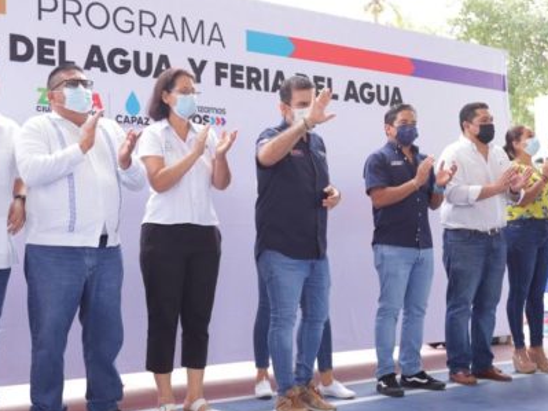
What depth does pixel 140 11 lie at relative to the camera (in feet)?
15.1

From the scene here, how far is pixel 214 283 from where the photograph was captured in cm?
382

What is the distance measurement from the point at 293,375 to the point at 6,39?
6.99 ft

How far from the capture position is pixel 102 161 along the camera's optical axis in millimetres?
3551

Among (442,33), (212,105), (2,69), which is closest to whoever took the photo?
(2,69)

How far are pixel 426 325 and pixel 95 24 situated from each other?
2988 millimetres

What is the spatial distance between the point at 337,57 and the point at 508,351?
100 inches

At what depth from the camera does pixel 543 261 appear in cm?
507

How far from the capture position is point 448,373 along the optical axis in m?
5.12

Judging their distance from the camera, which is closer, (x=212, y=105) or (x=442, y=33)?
(x=212, y=105)

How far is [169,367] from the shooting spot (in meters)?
3.71

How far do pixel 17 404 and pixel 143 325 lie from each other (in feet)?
2.51

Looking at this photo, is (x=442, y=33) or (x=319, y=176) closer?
(x=319, y=176)

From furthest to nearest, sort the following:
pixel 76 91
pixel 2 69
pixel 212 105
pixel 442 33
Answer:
1. pixel 442 33
2. pixel 212 105
3. pixel 2 69
4. pixel 76 91

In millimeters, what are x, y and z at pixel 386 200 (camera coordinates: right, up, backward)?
(582, 28, -4366)

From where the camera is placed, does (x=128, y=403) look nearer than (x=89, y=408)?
No

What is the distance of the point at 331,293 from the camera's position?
209 inches

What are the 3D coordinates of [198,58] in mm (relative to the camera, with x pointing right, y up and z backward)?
(-430, 837, -4807)

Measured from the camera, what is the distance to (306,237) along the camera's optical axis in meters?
3.83

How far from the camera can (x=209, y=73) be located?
191 inches

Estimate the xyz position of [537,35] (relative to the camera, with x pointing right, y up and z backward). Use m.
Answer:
(5.24, 3.38, -16.70)

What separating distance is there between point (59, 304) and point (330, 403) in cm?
154

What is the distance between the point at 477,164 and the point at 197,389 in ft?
6.70
